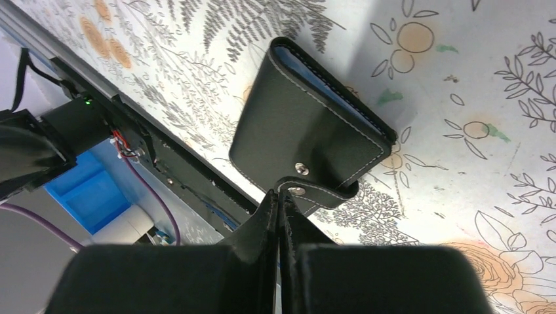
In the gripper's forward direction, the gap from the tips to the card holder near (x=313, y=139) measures 2.0 cm.
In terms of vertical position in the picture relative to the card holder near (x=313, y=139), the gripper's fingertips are further down.
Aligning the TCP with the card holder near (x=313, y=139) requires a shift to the right.
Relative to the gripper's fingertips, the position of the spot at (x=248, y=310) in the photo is lower.
